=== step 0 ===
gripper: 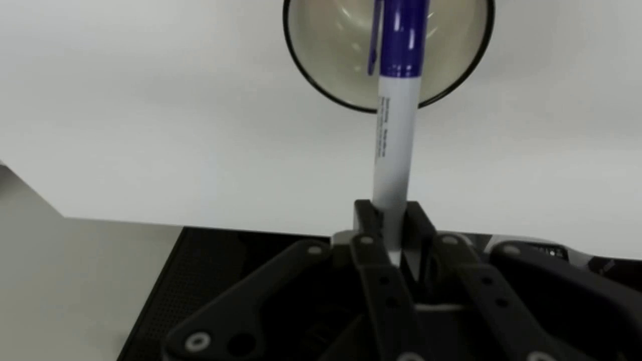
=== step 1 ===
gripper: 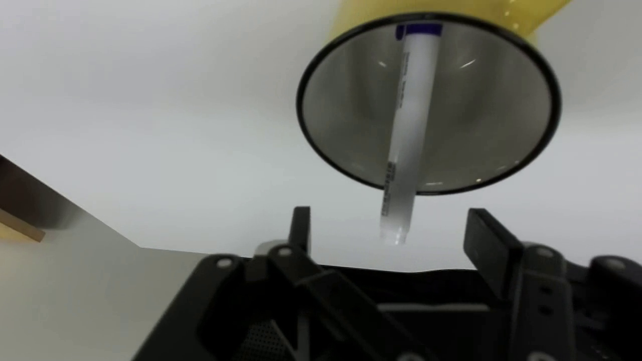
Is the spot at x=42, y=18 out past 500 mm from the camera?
No
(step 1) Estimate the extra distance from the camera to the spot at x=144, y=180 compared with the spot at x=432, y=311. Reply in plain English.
The spot at x=144, y=180 is 335 mm farther back.
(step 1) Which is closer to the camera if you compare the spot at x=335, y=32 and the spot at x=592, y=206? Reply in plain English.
It looks like the spot at x=335, y=32 is nearer.
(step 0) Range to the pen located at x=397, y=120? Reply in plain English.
141 mm from the camera.
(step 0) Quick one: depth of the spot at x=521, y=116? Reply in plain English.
I'd say 296 mm.
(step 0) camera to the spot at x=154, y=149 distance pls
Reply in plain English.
407 mm from the camera.
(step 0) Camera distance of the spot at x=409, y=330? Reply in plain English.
Roughly 77 mm from the viewpoint.
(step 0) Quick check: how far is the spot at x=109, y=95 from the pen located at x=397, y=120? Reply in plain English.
About 324 mm apart.
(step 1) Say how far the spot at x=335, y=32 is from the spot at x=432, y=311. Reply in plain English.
About 171 mm, straight-line.
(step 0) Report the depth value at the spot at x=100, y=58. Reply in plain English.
Its depth is about 323 mm.
